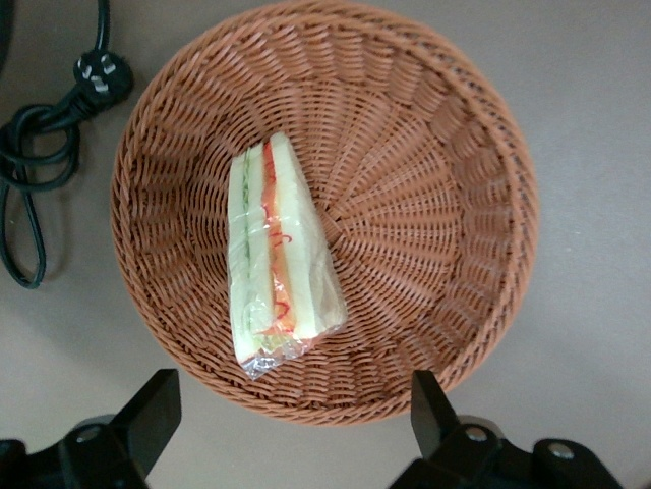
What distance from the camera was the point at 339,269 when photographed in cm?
31.6

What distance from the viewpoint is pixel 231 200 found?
269mm

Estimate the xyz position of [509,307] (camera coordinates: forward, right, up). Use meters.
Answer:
(0.264, 0.122, -0.038)

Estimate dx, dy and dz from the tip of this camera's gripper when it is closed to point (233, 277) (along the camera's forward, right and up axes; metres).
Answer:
(0.072, -0.044, 0.036)

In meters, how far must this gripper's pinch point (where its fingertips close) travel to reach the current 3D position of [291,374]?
0.174

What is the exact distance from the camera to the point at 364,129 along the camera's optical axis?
28.7cm

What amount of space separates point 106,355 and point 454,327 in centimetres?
32.9

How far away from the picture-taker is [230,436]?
391 millimetres

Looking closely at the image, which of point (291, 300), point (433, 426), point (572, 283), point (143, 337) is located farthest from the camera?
point (143, 337)

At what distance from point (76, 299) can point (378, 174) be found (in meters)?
0.306

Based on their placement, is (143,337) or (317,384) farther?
(143,337)

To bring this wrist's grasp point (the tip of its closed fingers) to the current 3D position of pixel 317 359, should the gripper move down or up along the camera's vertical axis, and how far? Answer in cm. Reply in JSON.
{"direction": "down", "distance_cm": 4.1}

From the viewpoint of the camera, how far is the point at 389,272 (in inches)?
12.25

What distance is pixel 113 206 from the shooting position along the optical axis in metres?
0.284

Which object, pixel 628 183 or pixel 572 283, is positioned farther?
pixel 572 283

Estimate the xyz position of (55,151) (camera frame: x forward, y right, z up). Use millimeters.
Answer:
(335, -233, 84)

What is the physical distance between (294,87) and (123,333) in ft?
0.910

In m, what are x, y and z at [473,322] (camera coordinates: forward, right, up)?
(0.281, 0.104, -0.052)

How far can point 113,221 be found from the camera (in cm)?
28.8

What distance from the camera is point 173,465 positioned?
0.412m

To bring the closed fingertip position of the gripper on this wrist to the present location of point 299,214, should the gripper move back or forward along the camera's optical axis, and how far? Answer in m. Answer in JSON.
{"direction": "forward", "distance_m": 0.081}

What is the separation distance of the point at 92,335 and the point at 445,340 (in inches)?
12.98

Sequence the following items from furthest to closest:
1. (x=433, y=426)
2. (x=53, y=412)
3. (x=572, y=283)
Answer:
(x=53, y=412) → (x=572, y=283) → (x=433, y=426)

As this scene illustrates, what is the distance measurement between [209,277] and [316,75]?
18.4cm

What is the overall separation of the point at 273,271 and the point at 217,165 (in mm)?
127

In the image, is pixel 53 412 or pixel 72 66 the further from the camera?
pixel 53 412

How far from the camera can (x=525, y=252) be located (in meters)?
0.253
